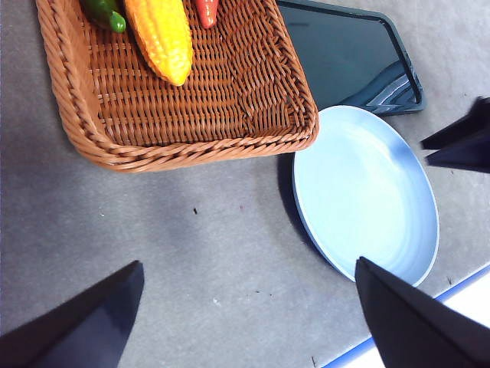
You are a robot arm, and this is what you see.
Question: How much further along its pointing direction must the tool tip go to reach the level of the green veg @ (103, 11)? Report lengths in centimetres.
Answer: 18.0 cm.

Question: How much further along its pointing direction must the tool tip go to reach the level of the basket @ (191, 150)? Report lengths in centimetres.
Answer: 11.7 cm.

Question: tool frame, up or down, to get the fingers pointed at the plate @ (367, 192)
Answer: Down.

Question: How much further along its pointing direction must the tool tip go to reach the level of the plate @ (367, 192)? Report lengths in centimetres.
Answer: 26.4 cm.

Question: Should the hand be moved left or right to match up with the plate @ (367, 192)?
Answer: Right.

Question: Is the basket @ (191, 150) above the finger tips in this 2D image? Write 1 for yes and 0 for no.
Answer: 1.

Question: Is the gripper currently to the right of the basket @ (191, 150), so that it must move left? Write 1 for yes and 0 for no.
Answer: 1

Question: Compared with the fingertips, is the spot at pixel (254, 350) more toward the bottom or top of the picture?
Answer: Bottom.

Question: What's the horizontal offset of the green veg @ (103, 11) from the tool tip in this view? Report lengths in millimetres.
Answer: 109 mm to the left.

